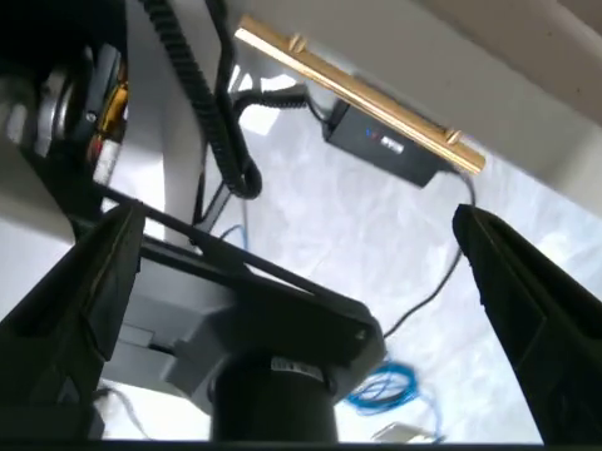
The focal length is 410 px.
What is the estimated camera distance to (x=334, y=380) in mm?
303

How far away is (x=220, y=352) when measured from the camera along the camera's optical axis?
286 millimetres

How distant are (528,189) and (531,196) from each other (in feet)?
0.074

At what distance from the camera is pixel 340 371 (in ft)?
0.991

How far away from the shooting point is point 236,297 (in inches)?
10.67

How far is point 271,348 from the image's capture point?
0.288 m

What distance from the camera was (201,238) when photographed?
28.9cm

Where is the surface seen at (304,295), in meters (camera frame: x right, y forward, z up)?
(0.002, 0.283, -0.048)

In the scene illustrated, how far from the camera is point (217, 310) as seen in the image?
27.3 cm

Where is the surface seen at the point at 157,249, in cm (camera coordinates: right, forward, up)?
(-9.3, 25.7, -1.6)

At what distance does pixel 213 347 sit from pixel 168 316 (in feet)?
0.130

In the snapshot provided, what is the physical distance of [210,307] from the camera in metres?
0.272

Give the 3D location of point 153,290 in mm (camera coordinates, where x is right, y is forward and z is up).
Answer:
(-96, 260, -42)

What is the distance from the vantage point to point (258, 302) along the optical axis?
0.275m
